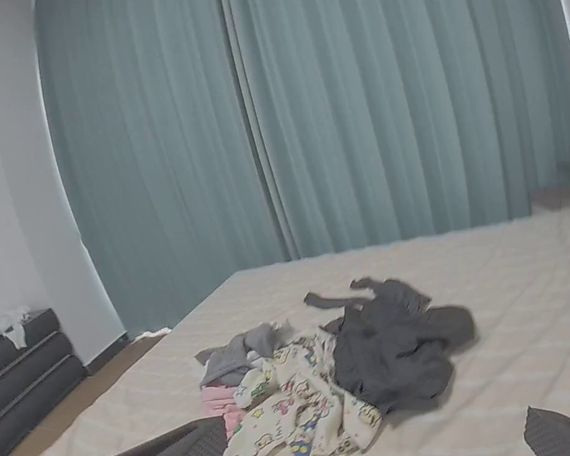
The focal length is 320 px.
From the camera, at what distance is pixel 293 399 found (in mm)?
572

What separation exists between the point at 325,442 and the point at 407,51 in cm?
162.3

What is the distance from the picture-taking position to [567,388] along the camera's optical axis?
0.338m

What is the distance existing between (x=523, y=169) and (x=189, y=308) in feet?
7.468

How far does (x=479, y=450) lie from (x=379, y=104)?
1513mm

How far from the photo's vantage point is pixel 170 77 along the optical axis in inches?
71.40

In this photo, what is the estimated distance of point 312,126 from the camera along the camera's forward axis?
164.0 cm

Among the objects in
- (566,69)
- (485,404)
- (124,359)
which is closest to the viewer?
(485,404)

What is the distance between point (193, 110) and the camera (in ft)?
5.968

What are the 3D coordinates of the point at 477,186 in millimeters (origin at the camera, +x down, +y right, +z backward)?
(-234, 973, -1446)

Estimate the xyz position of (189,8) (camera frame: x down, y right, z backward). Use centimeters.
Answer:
(-123.4, -59.5, -167.2)

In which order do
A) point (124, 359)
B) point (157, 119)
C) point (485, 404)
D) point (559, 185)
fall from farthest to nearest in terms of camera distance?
point (124, 359)
point (157, 119)
point (559, 185)
point (485, 404)

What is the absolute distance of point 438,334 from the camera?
0.530m

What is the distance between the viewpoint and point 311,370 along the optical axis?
584 millimetres

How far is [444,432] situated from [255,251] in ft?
5.276

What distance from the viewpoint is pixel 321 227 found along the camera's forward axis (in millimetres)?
1770

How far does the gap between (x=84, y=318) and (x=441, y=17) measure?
9.486 ft

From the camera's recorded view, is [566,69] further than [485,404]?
Yes

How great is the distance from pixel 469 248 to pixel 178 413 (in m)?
1.063

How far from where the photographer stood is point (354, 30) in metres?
1.449

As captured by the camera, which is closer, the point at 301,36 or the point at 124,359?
the point at 301,36

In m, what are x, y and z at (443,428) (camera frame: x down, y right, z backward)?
(0.312, 0.233, -0.397)

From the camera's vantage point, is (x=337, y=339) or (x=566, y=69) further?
(x=566, y=69)
